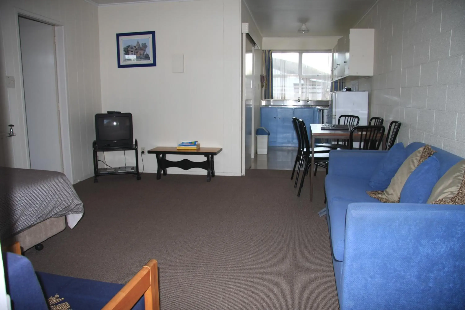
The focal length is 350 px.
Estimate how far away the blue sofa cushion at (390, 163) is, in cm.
272.9
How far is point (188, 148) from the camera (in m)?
4.94
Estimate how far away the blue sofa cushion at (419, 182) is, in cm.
196.2
